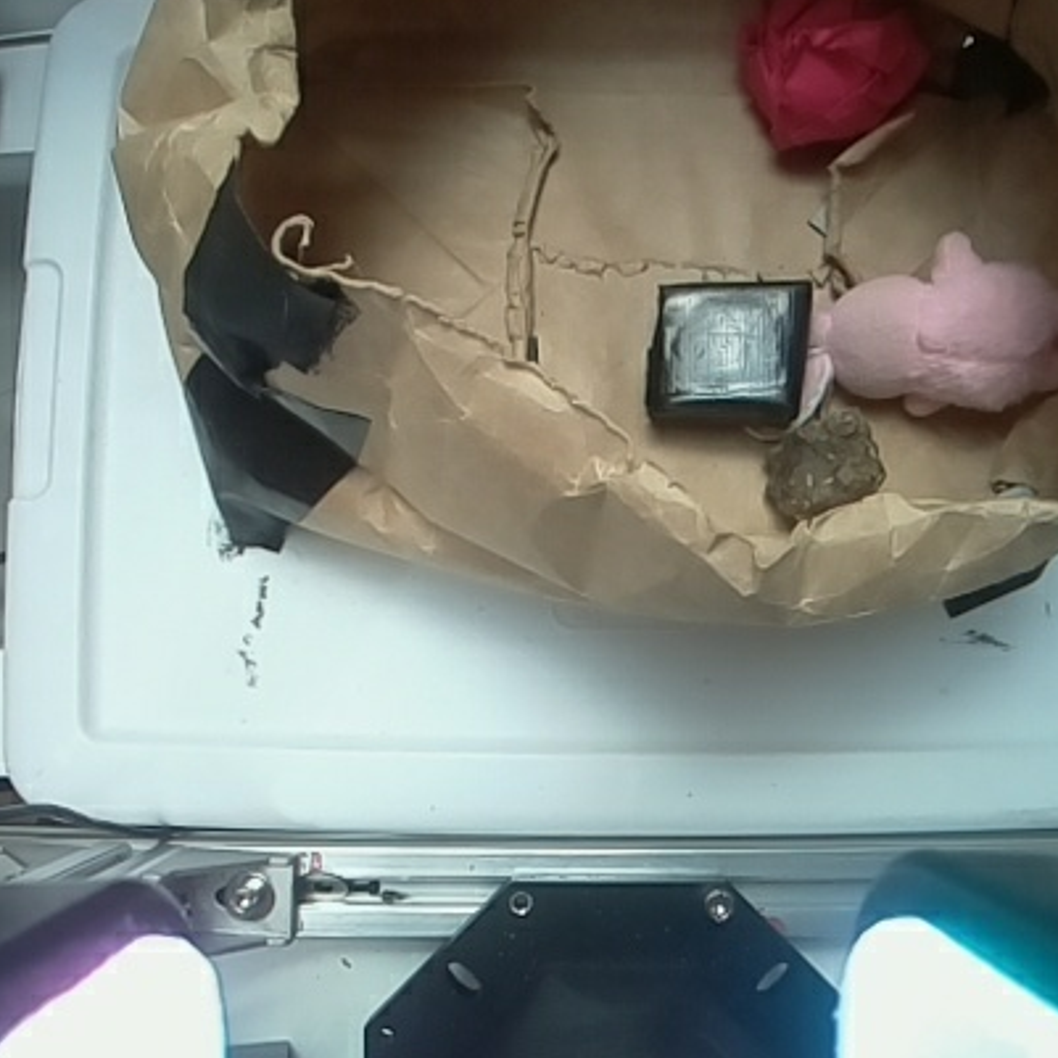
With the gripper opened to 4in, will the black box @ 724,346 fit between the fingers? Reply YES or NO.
YES

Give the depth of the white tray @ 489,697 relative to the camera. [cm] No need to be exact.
29cm from the camera.

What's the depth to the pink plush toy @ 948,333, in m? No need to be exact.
Maybe 0.25m.

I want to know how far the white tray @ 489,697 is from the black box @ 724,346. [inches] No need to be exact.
About 5in.

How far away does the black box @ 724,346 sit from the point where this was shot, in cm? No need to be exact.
27cm or so.

